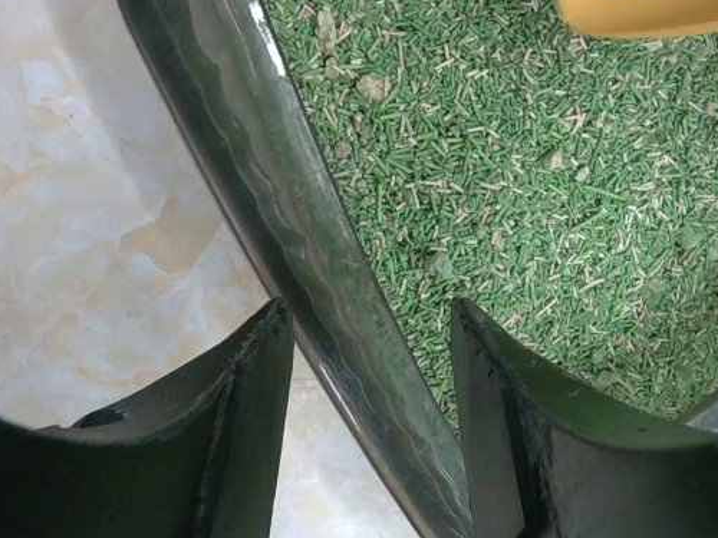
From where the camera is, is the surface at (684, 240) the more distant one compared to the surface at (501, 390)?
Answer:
yes
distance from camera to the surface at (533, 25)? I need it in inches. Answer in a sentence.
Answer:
The surface at (533, 25) has a depth from the camera of 9.4 in.
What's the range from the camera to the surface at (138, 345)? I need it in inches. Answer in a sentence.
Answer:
The surface at (138, 345) appears at a camera distance of 9.5 in.
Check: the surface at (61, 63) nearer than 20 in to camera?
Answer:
yes
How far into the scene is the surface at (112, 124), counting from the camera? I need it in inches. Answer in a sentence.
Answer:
In camera coordinates, the surface at (112, 124) has a depth of 9.0 in.
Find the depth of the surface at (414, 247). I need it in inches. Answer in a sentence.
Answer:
As far as I can tell, the surface at (414, 247) is 8.7 in from the camera.
